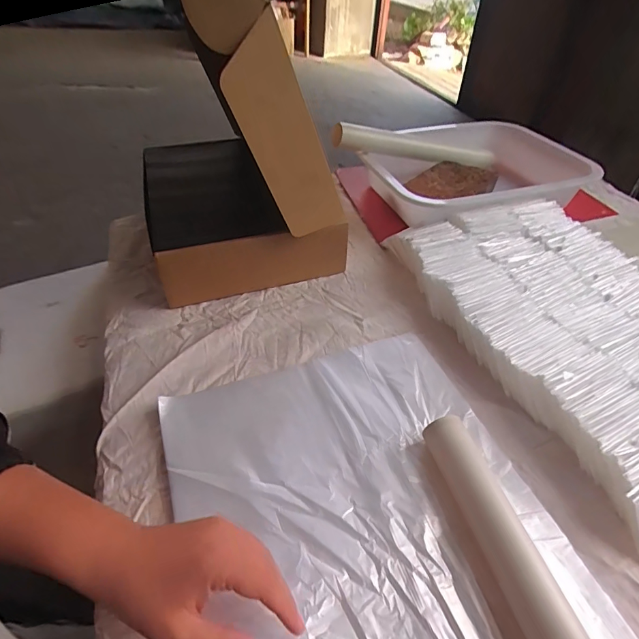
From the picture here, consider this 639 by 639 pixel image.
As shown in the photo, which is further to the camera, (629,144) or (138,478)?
(629,144)

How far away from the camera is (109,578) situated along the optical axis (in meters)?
0.253

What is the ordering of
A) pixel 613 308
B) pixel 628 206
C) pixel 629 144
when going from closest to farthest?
pixel 613 308 → pixel 628 206 → pixel 629 144

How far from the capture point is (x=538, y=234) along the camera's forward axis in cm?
59.4

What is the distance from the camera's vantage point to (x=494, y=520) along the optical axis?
13.82 inches

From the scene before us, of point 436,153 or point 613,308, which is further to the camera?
point 436,153

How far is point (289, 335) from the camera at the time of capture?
1.714ft

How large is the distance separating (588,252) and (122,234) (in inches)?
27.82

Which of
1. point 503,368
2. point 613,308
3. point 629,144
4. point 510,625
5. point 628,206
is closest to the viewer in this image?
point 510,625

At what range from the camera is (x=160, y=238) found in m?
0.647

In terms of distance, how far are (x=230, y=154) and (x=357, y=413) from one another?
512mm

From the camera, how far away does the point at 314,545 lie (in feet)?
1.141

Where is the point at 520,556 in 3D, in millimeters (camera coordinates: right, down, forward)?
(161, 190, 333)

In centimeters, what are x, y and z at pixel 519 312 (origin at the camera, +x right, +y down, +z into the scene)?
(23.6, -0.8, 49.0)

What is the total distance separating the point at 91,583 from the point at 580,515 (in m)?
0.400

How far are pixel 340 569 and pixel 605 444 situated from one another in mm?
260

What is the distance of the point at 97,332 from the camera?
27.05 inches

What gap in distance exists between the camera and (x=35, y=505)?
0.274m

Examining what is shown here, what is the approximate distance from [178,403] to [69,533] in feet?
0.587

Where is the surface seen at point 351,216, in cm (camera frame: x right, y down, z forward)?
(5.5, -17.7, 71.7)

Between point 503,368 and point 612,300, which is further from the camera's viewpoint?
point 612,300

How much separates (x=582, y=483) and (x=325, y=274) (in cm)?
38.8

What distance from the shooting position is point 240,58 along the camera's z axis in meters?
0.392
